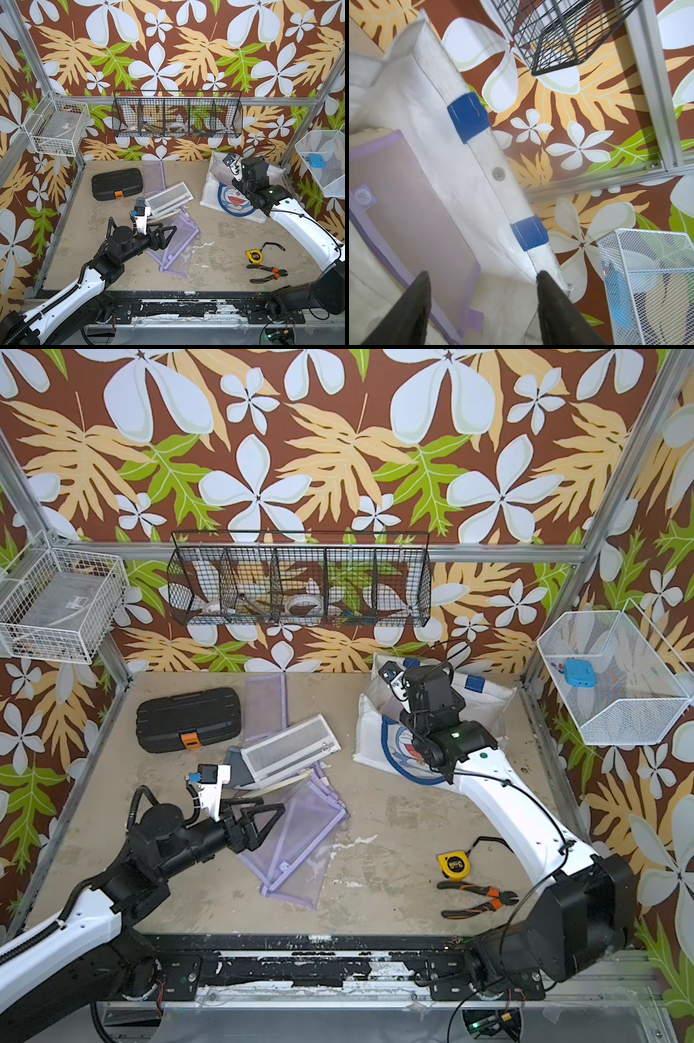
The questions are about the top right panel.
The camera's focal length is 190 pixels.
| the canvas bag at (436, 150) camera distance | 211 millimetres |
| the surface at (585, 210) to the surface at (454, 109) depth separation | 364 millimetres |
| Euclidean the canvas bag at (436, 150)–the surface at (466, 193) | 60 millimetres |
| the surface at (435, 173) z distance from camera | 229 millimetres |
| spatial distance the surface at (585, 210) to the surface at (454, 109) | 455 millimetres |
